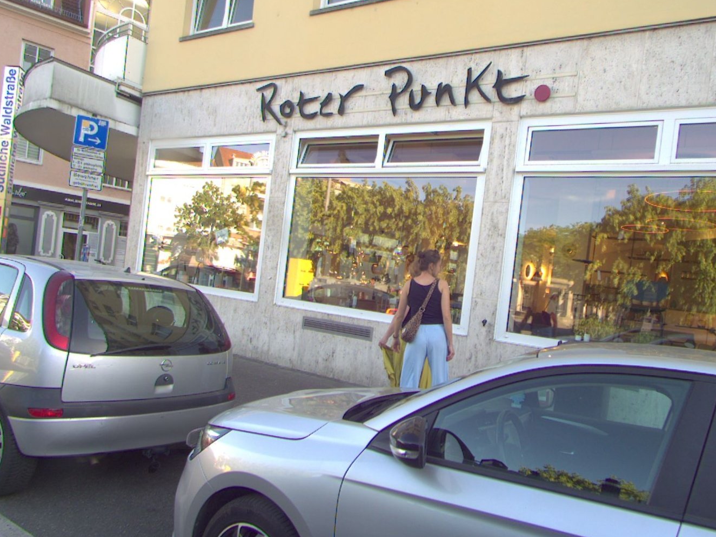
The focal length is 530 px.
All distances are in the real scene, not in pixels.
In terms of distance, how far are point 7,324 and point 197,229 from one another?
819 cm

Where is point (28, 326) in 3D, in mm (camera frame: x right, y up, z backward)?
(-2003, -348, -3425)

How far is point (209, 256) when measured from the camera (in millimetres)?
9839

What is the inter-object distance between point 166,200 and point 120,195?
1797 cm

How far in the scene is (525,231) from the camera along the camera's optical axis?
6479 mm

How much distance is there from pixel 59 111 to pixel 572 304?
33.5 feet

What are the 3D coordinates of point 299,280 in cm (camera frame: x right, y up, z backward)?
(-93, -19, -868)

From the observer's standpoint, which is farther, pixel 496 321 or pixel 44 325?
pixel 496 321

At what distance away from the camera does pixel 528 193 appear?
664 cm

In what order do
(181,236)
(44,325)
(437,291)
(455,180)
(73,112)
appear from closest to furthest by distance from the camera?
(44,325), (437,291), (455,180), (73,112), (181,236)

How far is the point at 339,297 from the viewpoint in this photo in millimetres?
9617

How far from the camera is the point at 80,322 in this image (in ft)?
11.3

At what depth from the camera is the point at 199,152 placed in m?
11.5

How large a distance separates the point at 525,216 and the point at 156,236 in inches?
272

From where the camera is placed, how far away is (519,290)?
21.7ft

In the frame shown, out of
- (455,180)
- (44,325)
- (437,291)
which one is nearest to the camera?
(44,325)

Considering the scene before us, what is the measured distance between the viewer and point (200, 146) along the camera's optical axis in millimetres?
9725

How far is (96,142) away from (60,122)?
324 centimetres

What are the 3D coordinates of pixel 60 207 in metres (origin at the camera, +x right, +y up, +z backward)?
(-13.41, 2.64, -25.60)

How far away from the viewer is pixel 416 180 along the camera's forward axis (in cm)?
746

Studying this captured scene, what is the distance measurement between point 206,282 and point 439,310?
5842 mm

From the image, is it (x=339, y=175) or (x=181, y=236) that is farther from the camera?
(x=181, y=236)

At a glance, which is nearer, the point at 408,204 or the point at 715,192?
the point at 715,192
